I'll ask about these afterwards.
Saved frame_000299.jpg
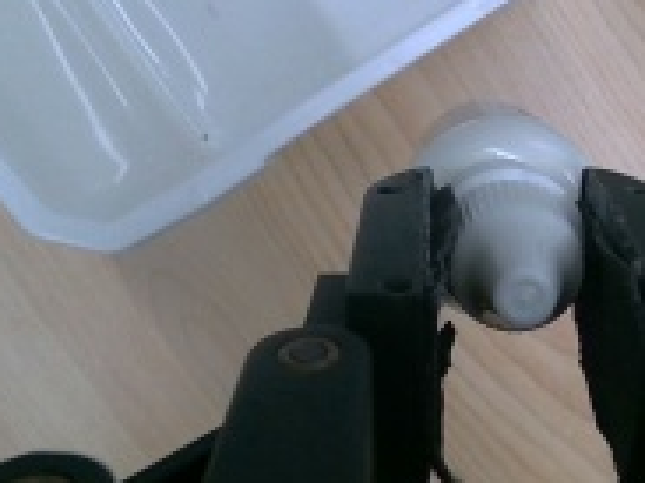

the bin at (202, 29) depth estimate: 291mm
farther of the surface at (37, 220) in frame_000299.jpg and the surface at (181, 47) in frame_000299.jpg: the surface at (181, 47) in frame_000299.jpg
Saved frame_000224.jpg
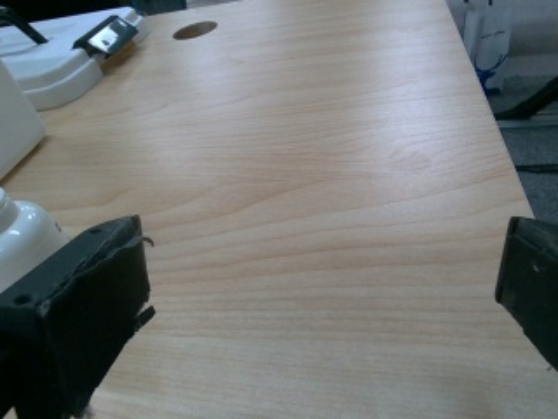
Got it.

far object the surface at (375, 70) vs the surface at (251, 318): the surface at (375, 70)
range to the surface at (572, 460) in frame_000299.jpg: 311mm
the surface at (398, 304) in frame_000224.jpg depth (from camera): 129mm
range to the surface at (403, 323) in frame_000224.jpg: 124mm
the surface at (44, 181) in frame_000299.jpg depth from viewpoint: 186mm
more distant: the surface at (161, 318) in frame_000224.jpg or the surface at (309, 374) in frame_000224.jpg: the surface at (161, 318) in frame_000224.jpg
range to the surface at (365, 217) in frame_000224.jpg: 162mm
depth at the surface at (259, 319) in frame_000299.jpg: 312mm
